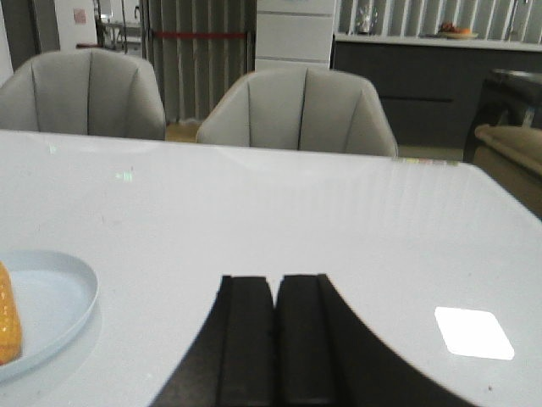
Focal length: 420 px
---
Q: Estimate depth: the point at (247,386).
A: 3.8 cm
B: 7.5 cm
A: B
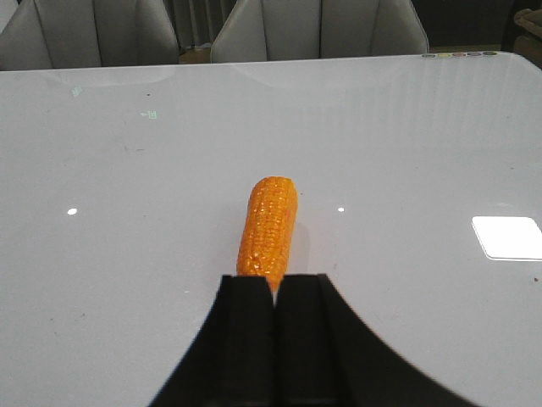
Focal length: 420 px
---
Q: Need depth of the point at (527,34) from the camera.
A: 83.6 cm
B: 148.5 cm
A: B
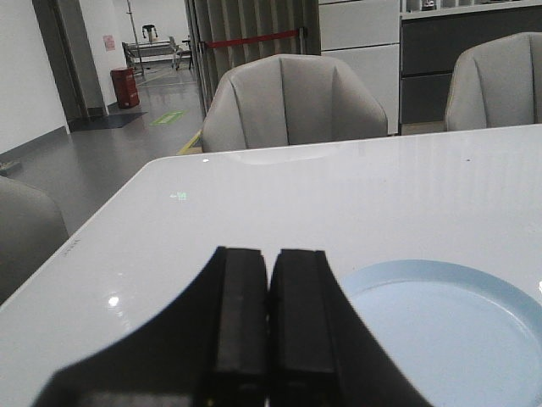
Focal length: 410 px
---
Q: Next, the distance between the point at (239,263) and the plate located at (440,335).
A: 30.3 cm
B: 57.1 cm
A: A
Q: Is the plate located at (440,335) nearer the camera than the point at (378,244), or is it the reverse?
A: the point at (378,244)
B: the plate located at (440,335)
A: B
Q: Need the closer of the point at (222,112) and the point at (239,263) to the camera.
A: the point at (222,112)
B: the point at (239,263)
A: B
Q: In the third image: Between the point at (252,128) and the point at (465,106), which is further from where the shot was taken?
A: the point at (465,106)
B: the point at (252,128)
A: B
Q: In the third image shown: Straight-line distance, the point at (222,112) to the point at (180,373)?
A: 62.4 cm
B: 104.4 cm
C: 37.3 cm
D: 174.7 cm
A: B
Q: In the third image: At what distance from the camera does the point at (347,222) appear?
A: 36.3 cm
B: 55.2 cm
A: B
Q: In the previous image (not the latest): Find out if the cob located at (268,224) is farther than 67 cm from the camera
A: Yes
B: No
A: B
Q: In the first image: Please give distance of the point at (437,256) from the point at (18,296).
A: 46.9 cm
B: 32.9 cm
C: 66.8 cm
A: A
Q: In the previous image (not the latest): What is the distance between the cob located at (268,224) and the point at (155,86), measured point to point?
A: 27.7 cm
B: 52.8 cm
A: B
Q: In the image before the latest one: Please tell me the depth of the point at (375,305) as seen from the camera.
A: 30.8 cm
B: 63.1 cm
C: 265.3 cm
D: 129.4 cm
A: A
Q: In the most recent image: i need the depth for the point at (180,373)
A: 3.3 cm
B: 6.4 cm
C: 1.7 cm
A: B
